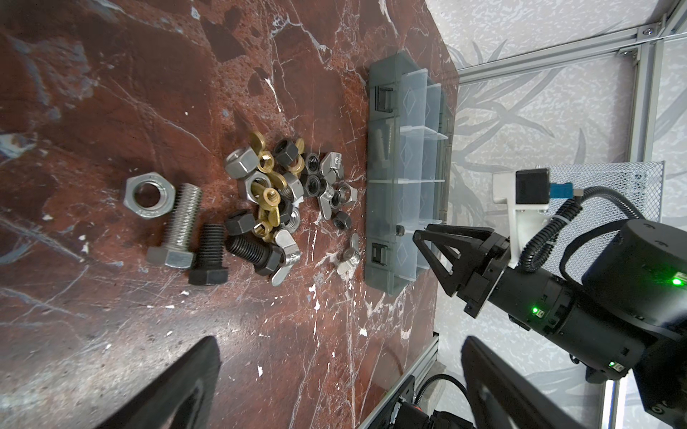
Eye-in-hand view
What direction, left or right, puts the gripper in line with the large silver hex nut located at (154, 179)?
left

How far ahead along the tool axis is the grey organizer box located at (411, 121) from the TCP in centimetres?
30.9

Give the straight-line distance between the black nut located at (239, 222) and the tool tip. Report lengths in centimetres.
11.9

To have my jaws aim straight at the grey organizer box located at (411, 121), which way in my camera view: up or down?
up

In the left-right direction, how far is the grey organizer box located at (411, 121) from the fingers in centimetres?
right 10.3

From the fingertips, how far forward (along the gripper axis) is the large silver hex nut located at (154, 179) in centimetres?
7.2

